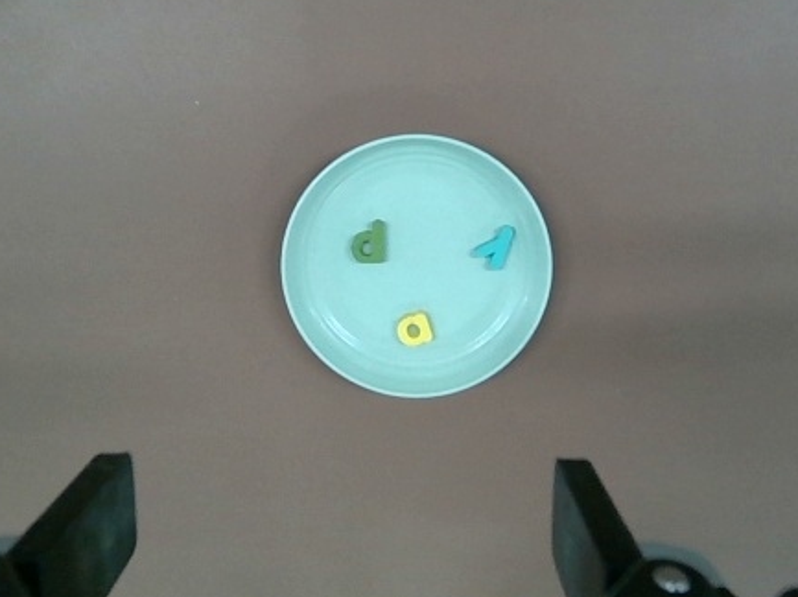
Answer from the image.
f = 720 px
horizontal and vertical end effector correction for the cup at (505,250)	not in the image
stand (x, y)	not in this picture
